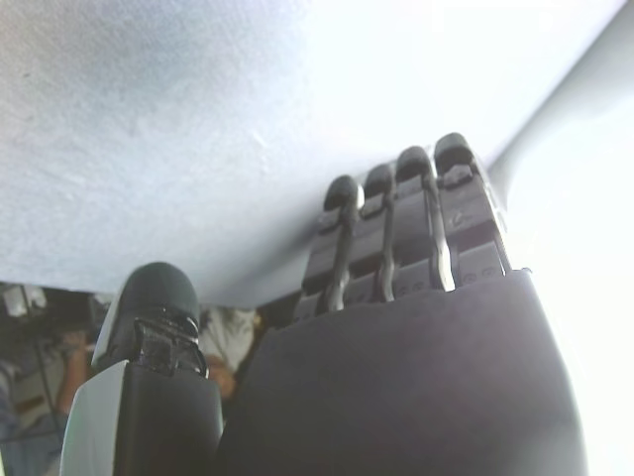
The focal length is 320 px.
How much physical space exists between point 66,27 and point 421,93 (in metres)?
0.251

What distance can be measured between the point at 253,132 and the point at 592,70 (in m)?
0.382

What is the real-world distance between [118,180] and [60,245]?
103mm

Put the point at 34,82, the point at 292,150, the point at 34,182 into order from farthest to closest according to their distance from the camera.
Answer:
the point at 292,150 → the point at 34,182 → the point at 34,82

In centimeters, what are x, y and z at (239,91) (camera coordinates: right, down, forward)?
(-6.4, -10.4, 20.9)

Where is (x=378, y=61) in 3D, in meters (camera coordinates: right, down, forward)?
(0.029, -0.138, 0.235)

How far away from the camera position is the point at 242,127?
0.791 feet

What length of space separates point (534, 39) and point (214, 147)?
293 millimetres

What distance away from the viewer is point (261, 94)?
8.61 inches

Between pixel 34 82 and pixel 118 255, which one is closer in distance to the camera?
pixel 34 82

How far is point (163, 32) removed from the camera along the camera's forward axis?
0.508ft

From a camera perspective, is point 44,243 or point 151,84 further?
point 44,243

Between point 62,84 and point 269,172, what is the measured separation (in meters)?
0.169

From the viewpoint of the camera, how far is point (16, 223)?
0.763 ft

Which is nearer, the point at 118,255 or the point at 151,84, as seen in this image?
the point at 151,84

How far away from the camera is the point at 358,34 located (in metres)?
0.205

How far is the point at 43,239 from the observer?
0.864ft

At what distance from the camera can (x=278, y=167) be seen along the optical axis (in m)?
0.308

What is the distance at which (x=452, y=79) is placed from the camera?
292 millimetres

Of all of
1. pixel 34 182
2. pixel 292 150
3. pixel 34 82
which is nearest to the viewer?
pixel 34 82

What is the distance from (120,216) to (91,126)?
0.373 feet

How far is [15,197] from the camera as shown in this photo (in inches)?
8.26

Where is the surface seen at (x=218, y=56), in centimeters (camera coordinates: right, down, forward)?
(-6.7, -10.9, 17.9)
